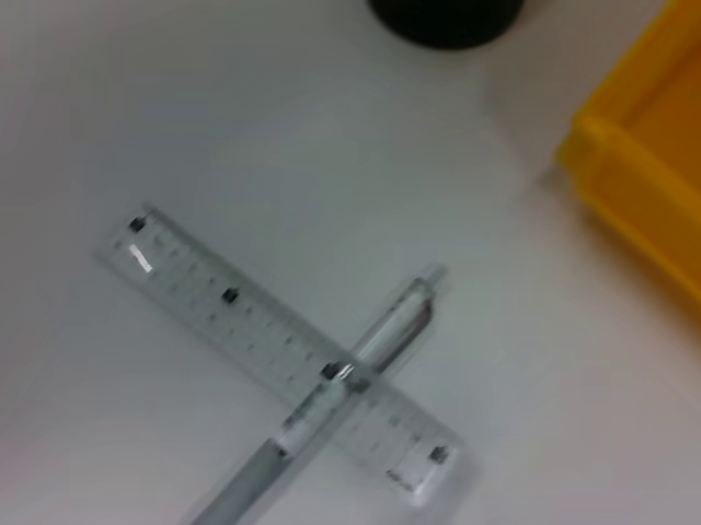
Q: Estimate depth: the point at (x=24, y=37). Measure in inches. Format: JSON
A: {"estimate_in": 11.5}
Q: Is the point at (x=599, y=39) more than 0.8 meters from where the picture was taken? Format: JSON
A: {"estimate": false}
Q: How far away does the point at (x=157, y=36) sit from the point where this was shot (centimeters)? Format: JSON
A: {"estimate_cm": 29.7}
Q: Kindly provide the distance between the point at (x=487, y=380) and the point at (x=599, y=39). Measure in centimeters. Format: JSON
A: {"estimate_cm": 17.4}
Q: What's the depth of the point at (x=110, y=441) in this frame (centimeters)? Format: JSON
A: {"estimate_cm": 24.1}
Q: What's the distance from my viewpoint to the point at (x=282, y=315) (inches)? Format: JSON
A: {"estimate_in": 10.1}
